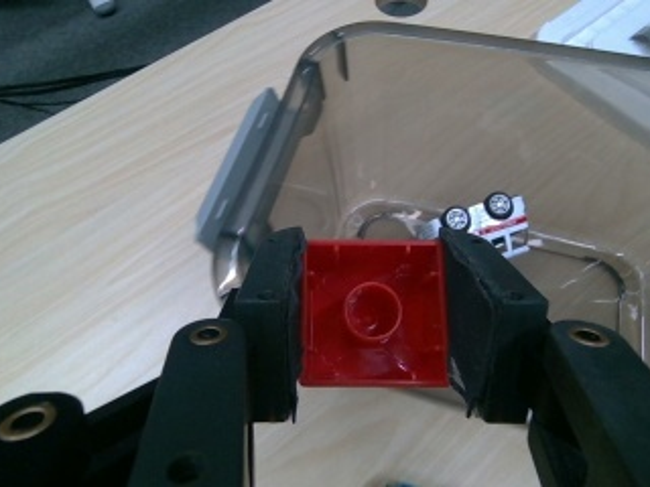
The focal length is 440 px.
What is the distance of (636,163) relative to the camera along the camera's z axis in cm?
31.9

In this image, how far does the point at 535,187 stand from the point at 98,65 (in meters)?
1.411

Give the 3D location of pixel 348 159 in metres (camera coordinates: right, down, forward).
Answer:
(0.014, -0.052, 0.272)

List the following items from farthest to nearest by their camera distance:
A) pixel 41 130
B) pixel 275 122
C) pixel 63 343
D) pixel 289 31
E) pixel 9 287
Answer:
pixel 289 31, pixel 41 130, pixel 9 287, pixel 63 343, pixel 275 122

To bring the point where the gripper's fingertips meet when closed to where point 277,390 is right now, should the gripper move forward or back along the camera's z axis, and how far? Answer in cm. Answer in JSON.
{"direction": "back", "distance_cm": 3.8}

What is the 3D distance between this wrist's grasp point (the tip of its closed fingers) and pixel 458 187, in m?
0.207

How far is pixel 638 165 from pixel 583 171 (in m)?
0.042

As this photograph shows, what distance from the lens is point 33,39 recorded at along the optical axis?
1.415m

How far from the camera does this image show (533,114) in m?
0.229

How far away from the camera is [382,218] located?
30.9 centimetres

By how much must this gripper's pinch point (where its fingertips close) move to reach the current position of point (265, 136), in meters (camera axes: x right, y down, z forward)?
(-0.038, -0.054, 0.080)

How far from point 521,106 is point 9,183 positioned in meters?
0.375

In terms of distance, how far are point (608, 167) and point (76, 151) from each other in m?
0.414

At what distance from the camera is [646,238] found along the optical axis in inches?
11.45

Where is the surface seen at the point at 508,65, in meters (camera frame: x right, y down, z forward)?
(0.088, -0.085, 0.207)

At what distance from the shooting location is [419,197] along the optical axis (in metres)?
0.314

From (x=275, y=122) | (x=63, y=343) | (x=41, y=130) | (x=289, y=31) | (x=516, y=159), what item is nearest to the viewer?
(x=275, y=122)

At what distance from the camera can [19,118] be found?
1.258 m

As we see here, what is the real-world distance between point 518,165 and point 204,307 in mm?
220

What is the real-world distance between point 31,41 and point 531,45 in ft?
5.526

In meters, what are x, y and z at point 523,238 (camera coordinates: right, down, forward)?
(0.116, -0.003, 0.256)

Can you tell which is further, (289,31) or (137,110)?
(289,31)

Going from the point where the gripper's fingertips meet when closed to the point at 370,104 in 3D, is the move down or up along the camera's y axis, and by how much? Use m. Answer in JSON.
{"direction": "up", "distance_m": 0.084}

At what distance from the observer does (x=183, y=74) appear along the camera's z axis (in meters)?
0.394

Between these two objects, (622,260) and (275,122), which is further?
(622,260)

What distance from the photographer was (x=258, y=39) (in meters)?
0.408

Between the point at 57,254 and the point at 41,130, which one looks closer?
the point at 57,254
